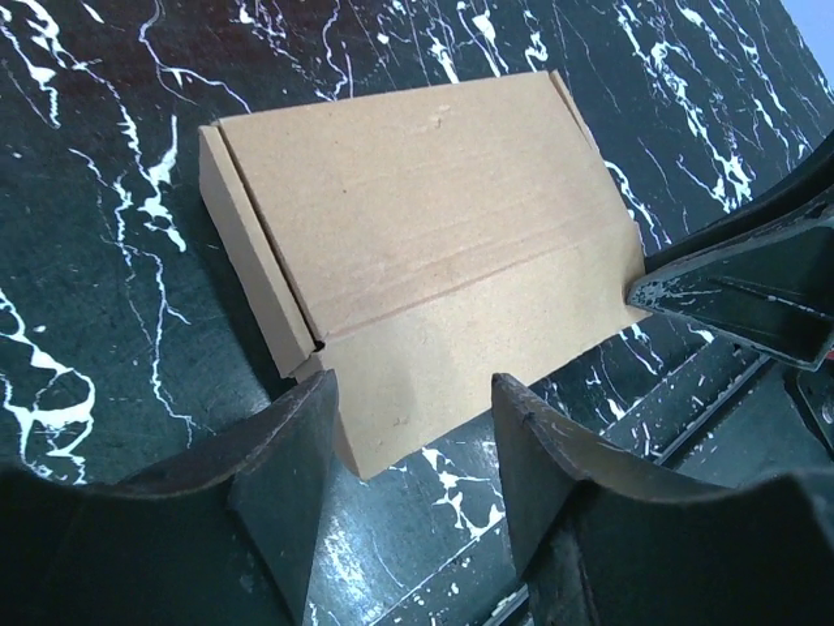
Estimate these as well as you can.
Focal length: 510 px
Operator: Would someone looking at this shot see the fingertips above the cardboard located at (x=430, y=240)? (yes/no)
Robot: no
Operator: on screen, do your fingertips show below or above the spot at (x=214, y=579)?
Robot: above
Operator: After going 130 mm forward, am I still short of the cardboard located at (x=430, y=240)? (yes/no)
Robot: no
